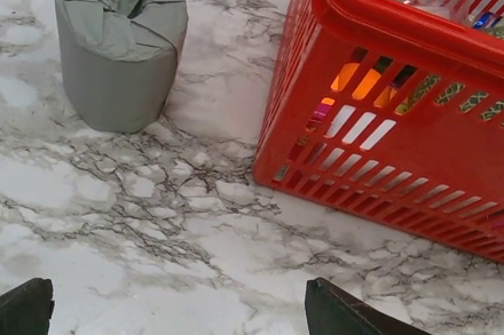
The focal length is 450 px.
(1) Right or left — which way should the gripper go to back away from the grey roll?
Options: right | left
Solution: right
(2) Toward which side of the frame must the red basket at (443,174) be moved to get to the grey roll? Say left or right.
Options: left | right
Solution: left
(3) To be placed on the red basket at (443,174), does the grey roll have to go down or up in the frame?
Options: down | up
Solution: down
